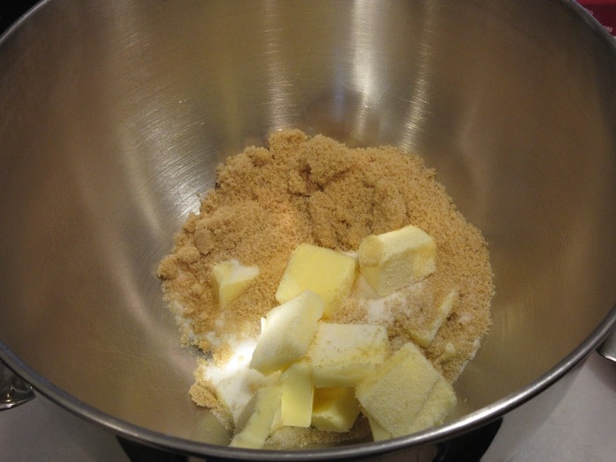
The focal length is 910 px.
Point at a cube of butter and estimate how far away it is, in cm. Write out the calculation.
Location: (398, 390)
Edge pixels: (378, 423), (421, 351)
Size in pixels = sqrt((421 - 378)^2 + (423 - 351)^2) = 84 px
Real size: about 3.2 cm
Distance from the camera = focal length * real size / size in pixels = 910 * 3.2 / 84 = 34.7 cm
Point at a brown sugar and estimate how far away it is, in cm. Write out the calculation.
Location: (326, 219)
Edge pixels: (179, 232), (487, 253)
Size in pixels = sqrt((487 - 179)^2 + (253 - 232)^2) = 309 px
Real size: about 14.6 cm
Distance from the camera = focal length * real size / size in pixels = 910 * 14.6 / 309 = 43.0 cm
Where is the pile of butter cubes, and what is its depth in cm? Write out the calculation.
Location: (341, 350)
Edge pixels: (260, 447), (409, 225)
Size in pixels = sqrt((409 - 260)^2 + (447 - 225)^2) = 267 px
Real size: about 10.8 cm
Distance from the camera = focal length * real size / size in pixels = 910 * 10.8 / 267 = 36.8 cm
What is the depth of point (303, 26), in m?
0.45
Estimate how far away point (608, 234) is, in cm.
35.3
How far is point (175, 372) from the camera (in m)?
0.40
